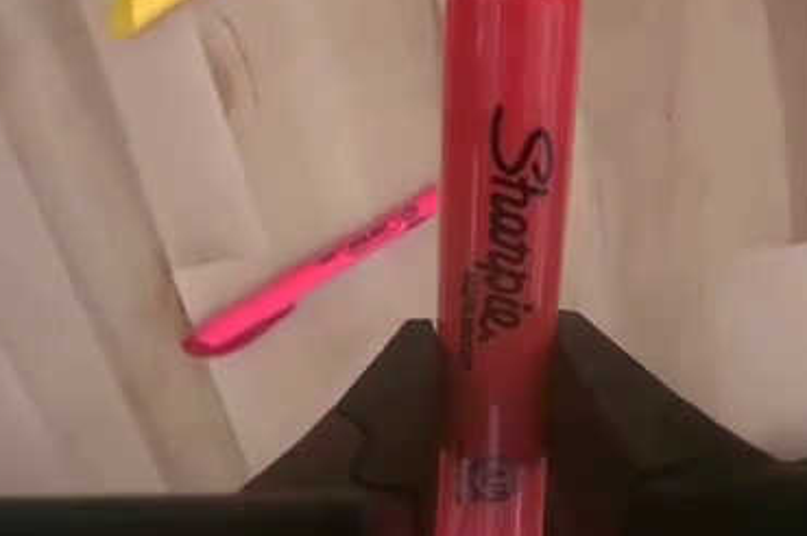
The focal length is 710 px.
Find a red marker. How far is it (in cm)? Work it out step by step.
Pixel: (500, 245)
Opposite edges: (438, 220), (563, 223)
Apparent span = √((563 - 438)² + (223 - 220)²) = 125 px
True span ≈ 1.5 cm
Distance = focal length · true span / apparent span = 710 · 1.5 / 125 = 8.5 cm
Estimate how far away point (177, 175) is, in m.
0.295
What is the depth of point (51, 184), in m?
0.297
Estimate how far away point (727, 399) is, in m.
0.332
